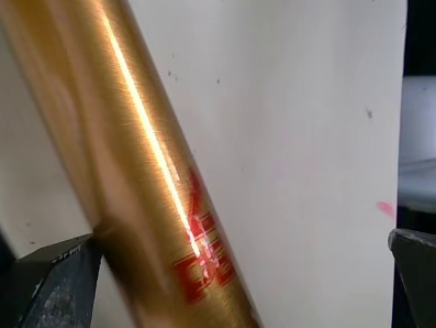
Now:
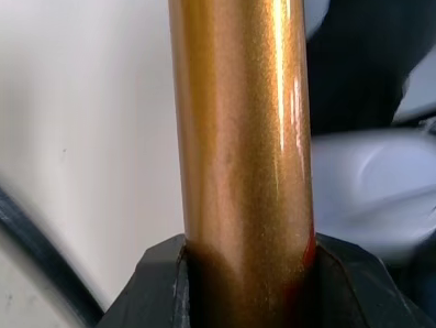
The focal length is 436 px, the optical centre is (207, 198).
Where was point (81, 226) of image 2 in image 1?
[208, 136]
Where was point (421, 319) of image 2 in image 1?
on the gripper
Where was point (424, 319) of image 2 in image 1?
on the gripper
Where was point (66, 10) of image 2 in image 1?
out of view
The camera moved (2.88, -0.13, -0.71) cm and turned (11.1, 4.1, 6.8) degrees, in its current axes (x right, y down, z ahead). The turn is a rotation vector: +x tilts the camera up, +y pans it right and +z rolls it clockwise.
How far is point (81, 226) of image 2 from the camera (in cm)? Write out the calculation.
Match in image 1: (208, 136)
Lens distortion: small
Corrected for the turn = (208, 136) rotated by (-11.1, -4.1, -6.8) degrees = (175, 223)
Disparity in x = 175 − 81 = 94 px
Pixels from centre = 175 − 207 = -32 px
Depth = (focal length × move right − pixels from centre × move ahead) / disparity = (436 × 2.88 − (-32) × (-0.71)) / 94 = (1255.68 − 22.72) / 94 = 1232.96 / 94 = 13.1 cm
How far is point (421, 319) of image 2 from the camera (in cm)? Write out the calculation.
Match in image 1: it moves with the camera, so can't triangulate
Depth by eye ≈ 6.3 cm
